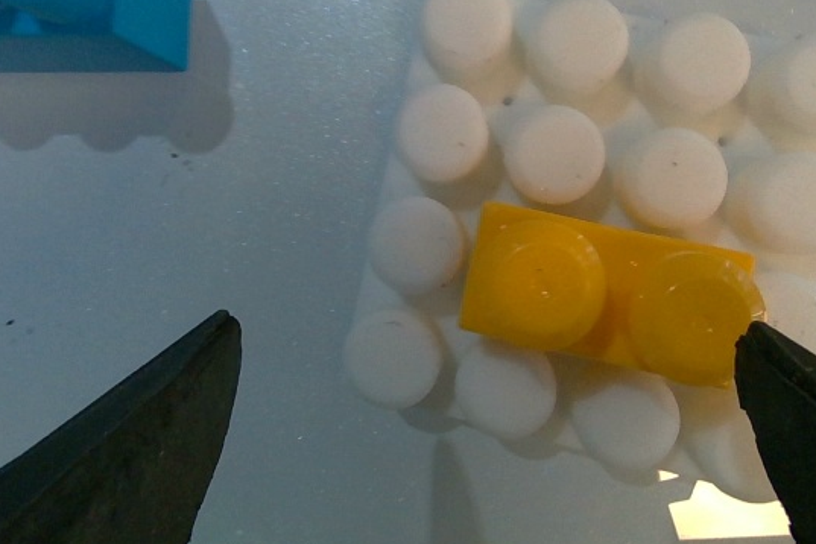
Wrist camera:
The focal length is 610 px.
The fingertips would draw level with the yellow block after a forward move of 2.7 centimeters.
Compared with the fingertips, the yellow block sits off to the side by 3.4 centimeters right.
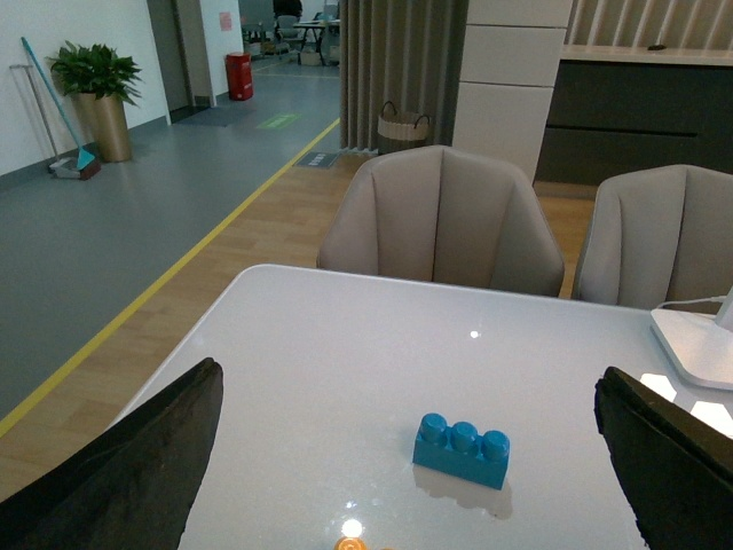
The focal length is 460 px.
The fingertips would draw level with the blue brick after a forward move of 23.4 centimeters.
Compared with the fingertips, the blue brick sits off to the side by 7.6 centimeters right.
